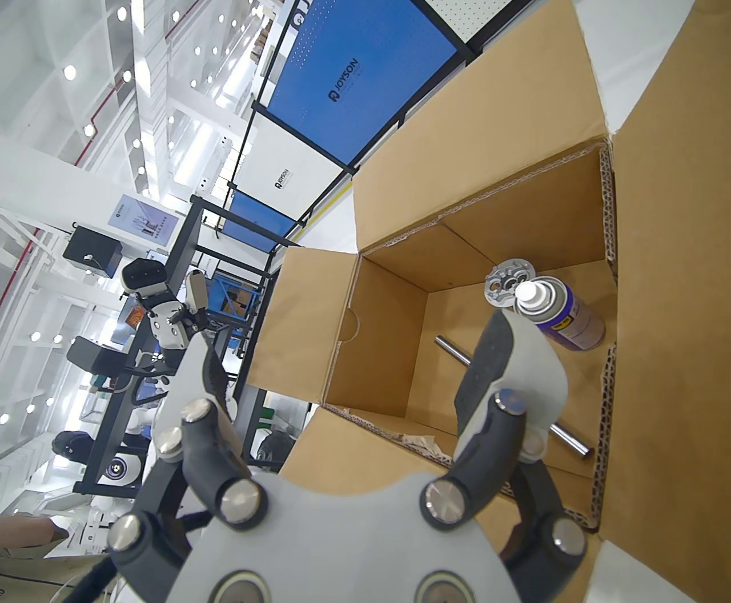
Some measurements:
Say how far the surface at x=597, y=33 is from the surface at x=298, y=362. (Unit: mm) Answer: 1859 millimeters
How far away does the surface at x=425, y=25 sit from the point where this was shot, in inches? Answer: 65.8 inches
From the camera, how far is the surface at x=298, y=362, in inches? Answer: 14.8 inches
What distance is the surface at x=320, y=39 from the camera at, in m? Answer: 1.881 meters
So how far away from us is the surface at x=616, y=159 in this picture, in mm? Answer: 160 millimeters
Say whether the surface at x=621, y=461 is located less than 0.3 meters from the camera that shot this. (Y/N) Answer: Y
